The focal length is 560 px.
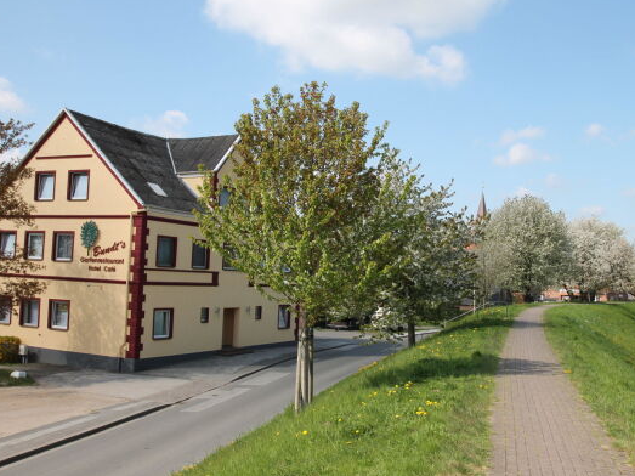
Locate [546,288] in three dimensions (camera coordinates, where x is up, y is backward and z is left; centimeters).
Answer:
(-510, -5582, -2322)

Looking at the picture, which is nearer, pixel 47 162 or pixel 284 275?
pixel 284 275

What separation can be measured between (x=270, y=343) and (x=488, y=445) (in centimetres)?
2382

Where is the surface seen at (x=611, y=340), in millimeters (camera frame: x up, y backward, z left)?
(-6087, -32589, -17429)

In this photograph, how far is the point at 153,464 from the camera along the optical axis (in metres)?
13.0

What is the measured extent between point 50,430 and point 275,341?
57.3 ft

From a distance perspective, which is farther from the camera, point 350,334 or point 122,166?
point 350,334

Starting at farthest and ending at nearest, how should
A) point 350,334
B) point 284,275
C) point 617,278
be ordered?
1. point 617,278
2. point 350,334
3. point 284,275

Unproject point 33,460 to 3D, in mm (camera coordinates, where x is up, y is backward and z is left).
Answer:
(-5293, -13584, 6741)

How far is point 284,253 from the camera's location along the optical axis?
13361 millimetres

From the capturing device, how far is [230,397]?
20.0 meters

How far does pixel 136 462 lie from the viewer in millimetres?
13181

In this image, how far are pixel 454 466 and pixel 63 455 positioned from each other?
10343 millimetres

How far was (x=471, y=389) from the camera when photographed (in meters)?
12.7

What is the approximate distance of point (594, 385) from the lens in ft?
43.6

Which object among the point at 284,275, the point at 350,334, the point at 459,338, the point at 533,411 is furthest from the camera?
the point at 350,334

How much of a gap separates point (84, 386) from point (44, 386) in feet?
4.62

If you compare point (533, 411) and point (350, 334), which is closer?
point (533, 411)

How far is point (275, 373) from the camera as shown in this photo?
24.5 meters

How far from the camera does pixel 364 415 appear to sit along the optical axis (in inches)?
420

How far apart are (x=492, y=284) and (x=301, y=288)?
21.9 m

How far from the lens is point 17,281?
90.5 ft

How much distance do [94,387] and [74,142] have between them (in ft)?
38.8
